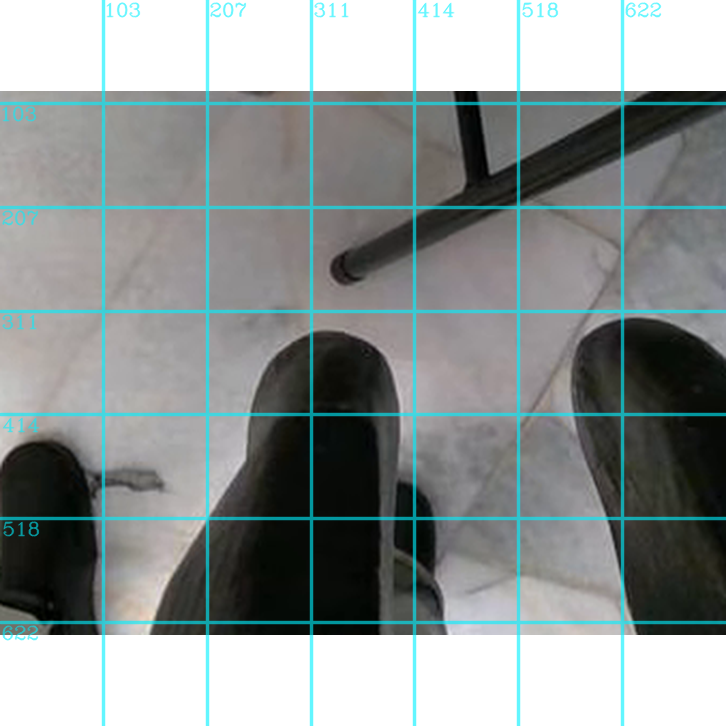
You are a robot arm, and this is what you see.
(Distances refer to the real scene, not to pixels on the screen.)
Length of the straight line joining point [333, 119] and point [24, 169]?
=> roughly 24.5 centimeters
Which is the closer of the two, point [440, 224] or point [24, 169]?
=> point [440, 224]
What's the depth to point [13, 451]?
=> roughly 66.9 centimeters
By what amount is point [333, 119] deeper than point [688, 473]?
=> roughly 59.5 centimeters
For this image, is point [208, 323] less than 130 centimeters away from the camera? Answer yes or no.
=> yes
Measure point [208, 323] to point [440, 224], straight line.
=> roughly 22.5 centimeters
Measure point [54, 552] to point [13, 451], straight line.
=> roughly 8.8 centimeters
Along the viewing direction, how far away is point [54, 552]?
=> roughly 63.3 centimeters
